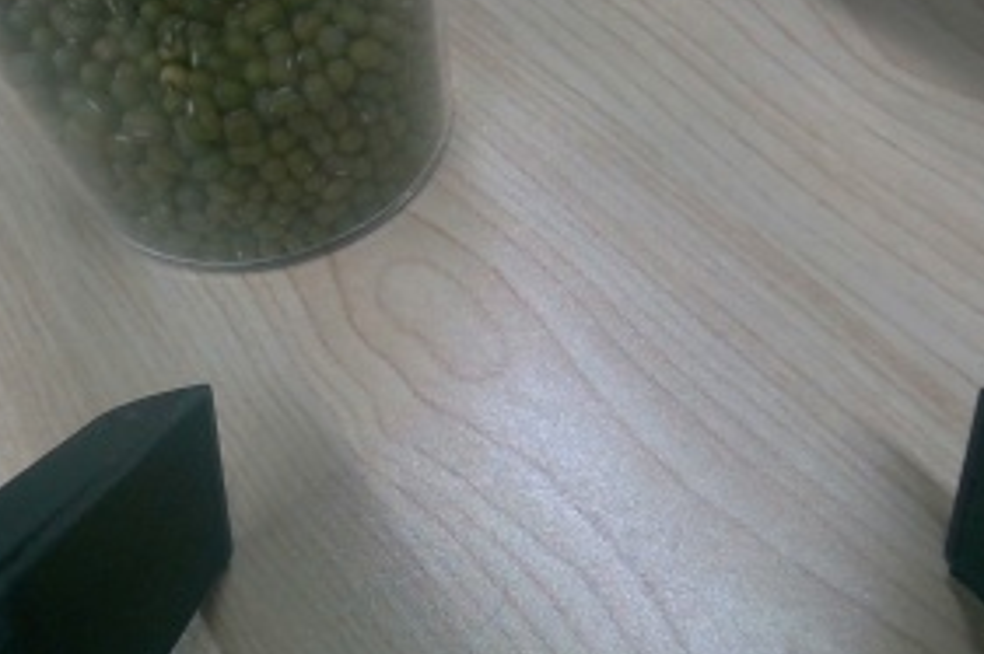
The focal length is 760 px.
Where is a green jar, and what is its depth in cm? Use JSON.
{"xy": [222, 68], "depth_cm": 7.4}
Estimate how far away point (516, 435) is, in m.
0.084
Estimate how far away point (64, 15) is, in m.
0.069
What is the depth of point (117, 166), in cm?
8.1
